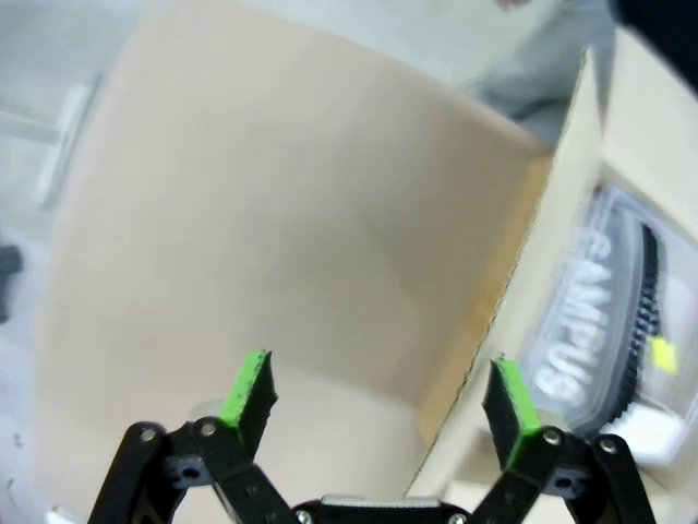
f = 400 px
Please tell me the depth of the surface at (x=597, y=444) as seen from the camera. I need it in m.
0.087
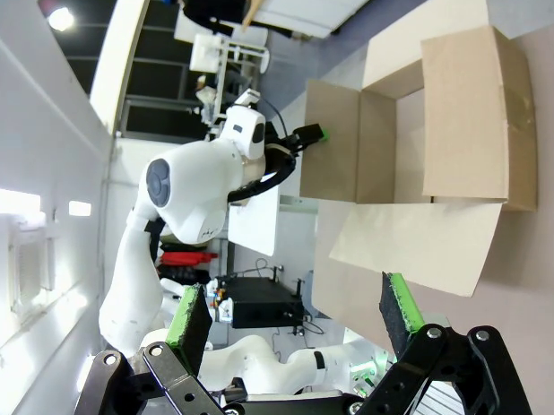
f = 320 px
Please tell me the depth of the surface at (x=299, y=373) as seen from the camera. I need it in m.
0.777
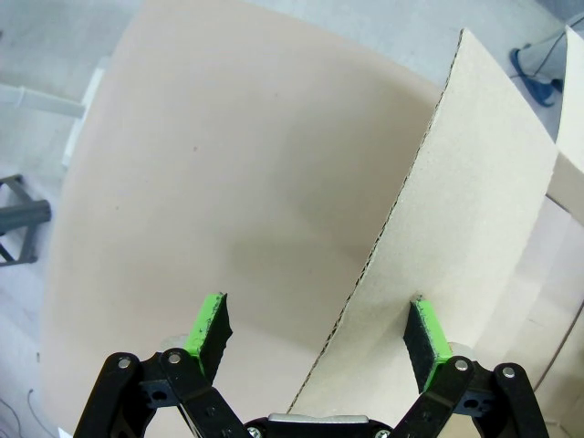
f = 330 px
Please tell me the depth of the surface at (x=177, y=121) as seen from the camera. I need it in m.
0.275
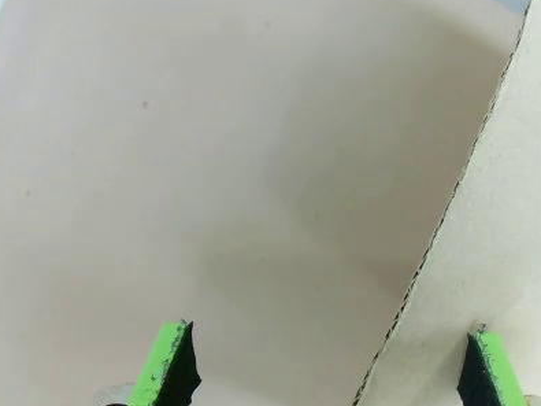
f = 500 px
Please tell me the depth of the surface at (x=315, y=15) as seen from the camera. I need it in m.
0.267
